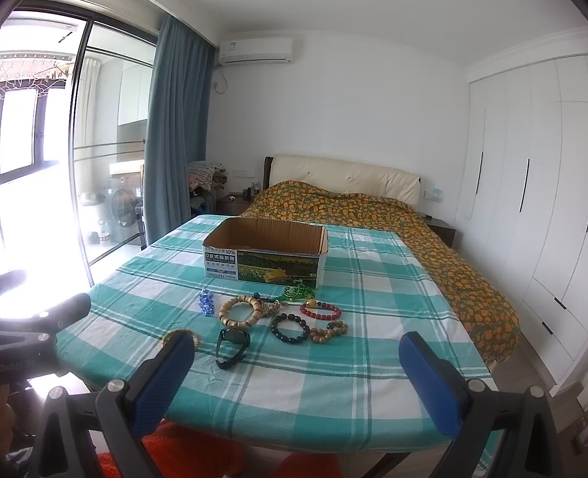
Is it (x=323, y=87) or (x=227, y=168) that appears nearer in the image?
(x=323, y=87)

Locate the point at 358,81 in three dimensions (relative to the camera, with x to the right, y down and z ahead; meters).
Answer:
(0.710, -1.769, 2.312)

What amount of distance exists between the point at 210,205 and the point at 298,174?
3.258 ft

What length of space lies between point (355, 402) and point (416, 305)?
314mm

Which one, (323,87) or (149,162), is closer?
(149,162)

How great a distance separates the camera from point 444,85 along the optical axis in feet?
7.05

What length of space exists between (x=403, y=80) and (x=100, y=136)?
3.70m

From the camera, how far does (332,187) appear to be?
8.369ft

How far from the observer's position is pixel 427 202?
266.3 centimetres

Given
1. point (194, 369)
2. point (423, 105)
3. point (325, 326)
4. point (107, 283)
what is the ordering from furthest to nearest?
point (423, 105) → point (107, 283) → point (325, 326) → point (194, 369)

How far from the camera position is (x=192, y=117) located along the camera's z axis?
236.6cm

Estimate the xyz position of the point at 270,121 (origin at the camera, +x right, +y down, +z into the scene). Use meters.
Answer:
(-0.259, -1.323, 2.590)

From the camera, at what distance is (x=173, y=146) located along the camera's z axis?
6.126ft

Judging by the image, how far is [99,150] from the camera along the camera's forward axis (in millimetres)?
2305

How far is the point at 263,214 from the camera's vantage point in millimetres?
2146

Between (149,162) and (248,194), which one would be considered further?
(248,194)

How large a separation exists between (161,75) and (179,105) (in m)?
0.35

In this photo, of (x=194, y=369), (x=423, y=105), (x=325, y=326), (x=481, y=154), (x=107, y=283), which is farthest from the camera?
(x=423, y=105)

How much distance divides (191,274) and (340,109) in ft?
8.29

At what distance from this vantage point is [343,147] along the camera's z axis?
2594mm

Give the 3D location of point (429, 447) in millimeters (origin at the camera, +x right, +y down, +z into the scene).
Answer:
(189, 282, 212)

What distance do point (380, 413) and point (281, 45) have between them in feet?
9.72

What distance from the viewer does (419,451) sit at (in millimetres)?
215
